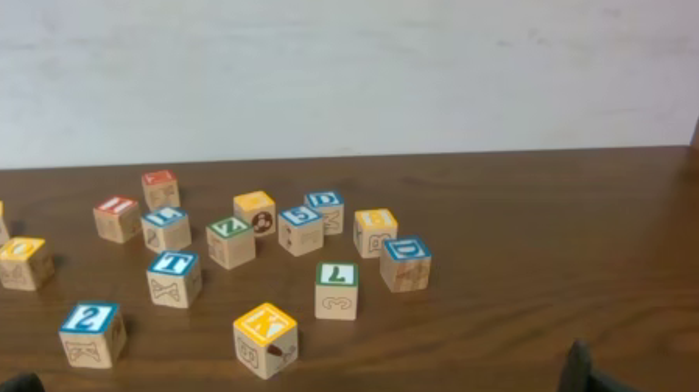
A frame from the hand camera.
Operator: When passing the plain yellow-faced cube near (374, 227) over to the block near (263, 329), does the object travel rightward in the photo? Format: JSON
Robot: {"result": "no"}
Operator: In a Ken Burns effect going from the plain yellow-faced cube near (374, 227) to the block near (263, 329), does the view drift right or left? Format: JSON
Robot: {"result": "left"}
